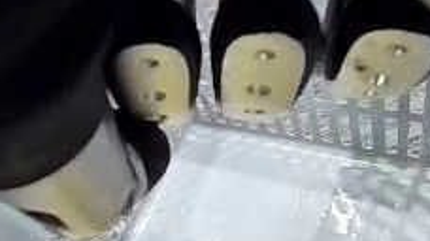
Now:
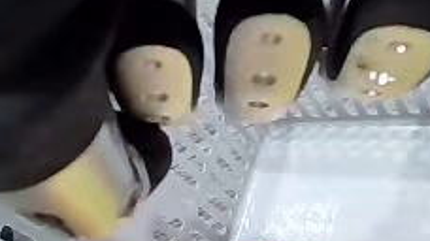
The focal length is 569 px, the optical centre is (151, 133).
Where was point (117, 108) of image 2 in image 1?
on the gripper
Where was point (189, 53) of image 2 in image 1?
on the gripper
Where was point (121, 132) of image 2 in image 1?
on the gripper
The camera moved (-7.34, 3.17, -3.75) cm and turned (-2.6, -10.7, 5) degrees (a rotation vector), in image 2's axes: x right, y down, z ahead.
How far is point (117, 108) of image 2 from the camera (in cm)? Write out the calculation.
In image 1: it moves with the camera, so can't triangulate
Depth ≈ 10.4 cm
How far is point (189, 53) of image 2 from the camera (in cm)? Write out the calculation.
In image 1: it moves with the camera, so can't triangulate
Depth ≈ 9.4 cm
